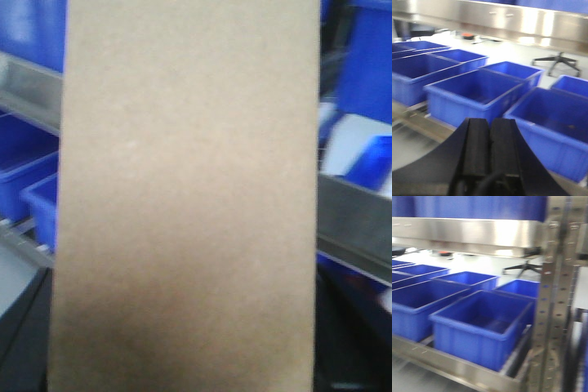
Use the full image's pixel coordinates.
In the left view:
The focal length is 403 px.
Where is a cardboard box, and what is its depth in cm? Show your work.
Location: (184, 197)
Edge pixels: (59, 193), (315, 198)
Apparent size = sqrt((315 - 59)^2 + (198 - 193)^2) = 256 px
True size ≈ 5.3 cm
Distance from the camera = focal length * true size / apparent size = 403 * 5.3 / 256 = 8.3 cm
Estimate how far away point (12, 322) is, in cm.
8.1
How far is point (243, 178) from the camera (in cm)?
8.2
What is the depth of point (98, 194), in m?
0.083
